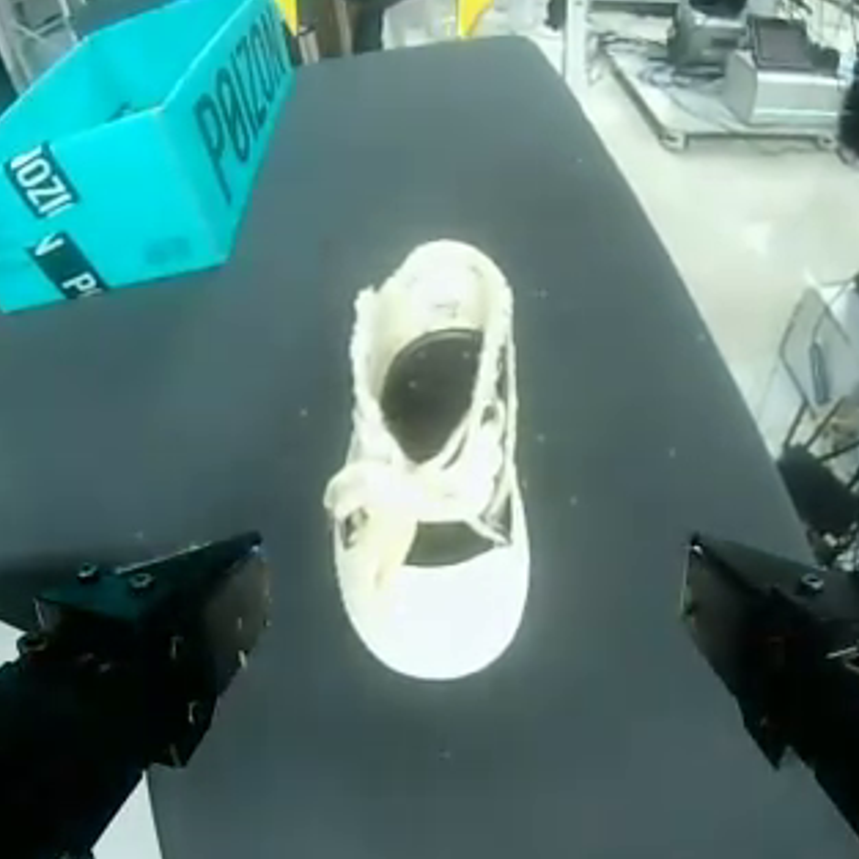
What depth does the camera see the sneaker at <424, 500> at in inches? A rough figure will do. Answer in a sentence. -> Its depth is about 10 inches.
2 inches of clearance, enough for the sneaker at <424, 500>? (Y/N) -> N
